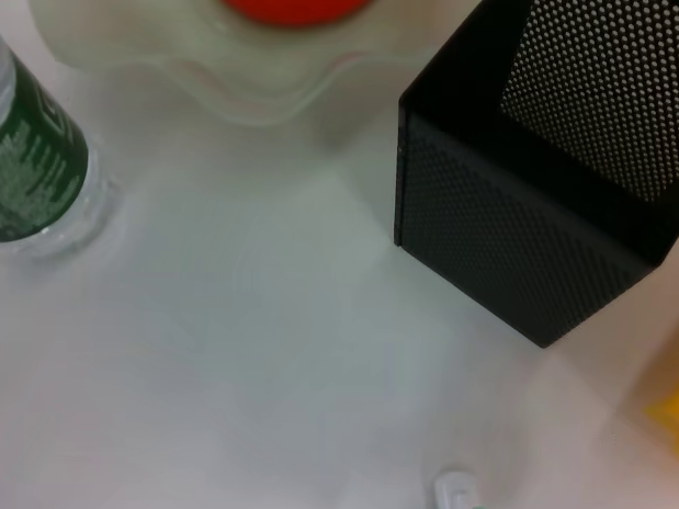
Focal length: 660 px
At what distance from the camera does the point at column 445, row 304 appear? Roughly is fine. Say it as you would aloud.
Twenty-six centimetres

distance from camera to the point at column 478, row 247? Roughly is fine. Say it as you would aloud.
Twenty-one centimetres

Tell me the distance between the camera and the point at column 203, row 421. Roughly is fine. Say it as you would aloud.
Twenty-five centimetres

does the point at column 86, row 92 sit further than 50 centimetres away from the lens
No

